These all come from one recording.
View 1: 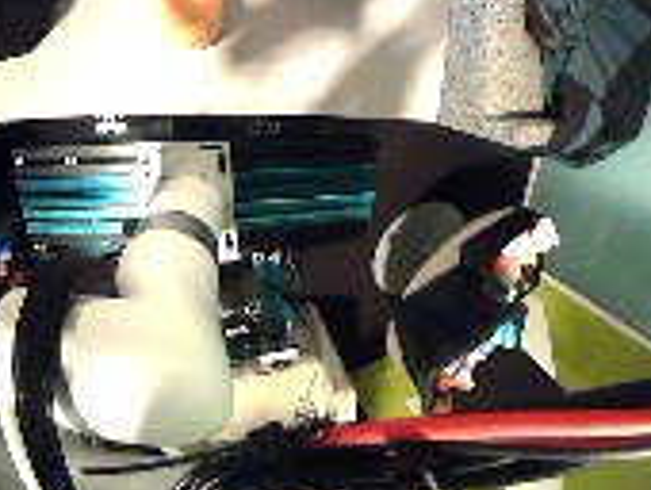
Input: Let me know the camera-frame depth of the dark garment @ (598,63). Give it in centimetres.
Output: approximately 61.3 cm
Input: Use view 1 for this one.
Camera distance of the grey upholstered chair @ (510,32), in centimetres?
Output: approximately 63.3 cm
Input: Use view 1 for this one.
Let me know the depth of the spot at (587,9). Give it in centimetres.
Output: approximately 53.0 cm
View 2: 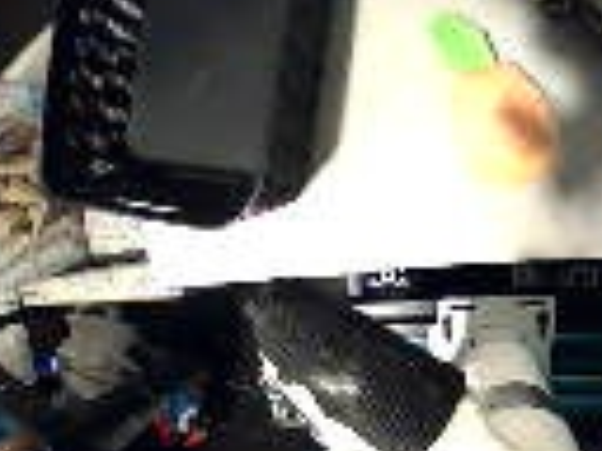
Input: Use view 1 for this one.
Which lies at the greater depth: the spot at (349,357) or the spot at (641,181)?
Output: the spot at (349,357)
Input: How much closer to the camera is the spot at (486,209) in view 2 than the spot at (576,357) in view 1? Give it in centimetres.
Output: 108.5 cm
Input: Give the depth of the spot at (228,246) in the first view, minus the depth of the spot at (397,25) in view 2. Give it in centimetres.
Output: 9.4 cm
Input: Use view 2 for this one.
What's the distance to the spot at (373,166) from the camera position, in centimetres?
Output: approximately 37.4 cm
